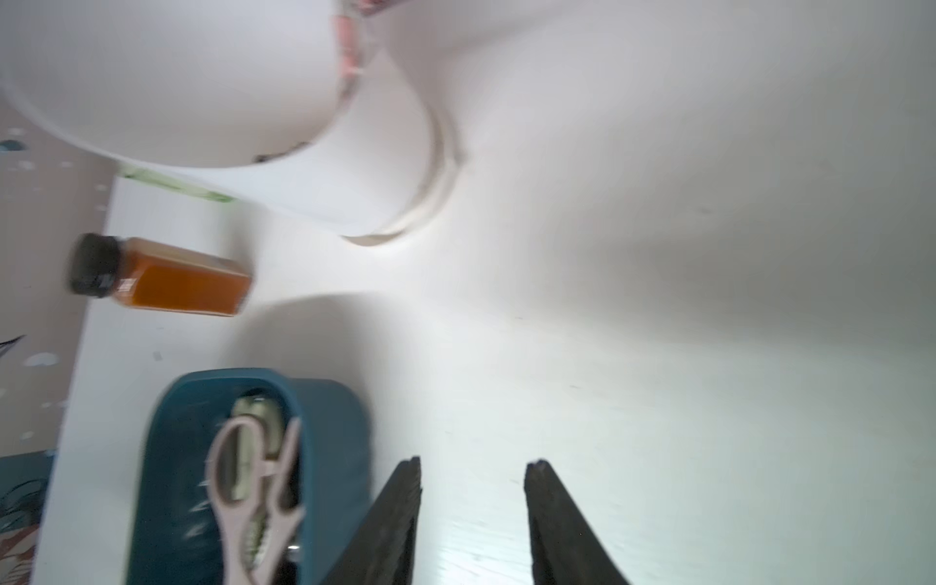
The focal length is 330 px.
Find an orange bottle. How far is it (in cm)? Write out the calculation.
Location: (182, 289)
Edges: (151, 309), (167, 245)
Apparent size = √((167 − 151)² + (309 − 245)²) = 66 px
Real size ≈ 4.8 cm
Distance = focal length × real size / apparent size = 330 × 4.8 / 66 = 24.0 cm
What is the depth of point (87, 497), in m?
0.353
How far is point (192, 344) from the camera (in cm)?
32.8
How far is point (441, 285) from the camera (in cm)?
23.2
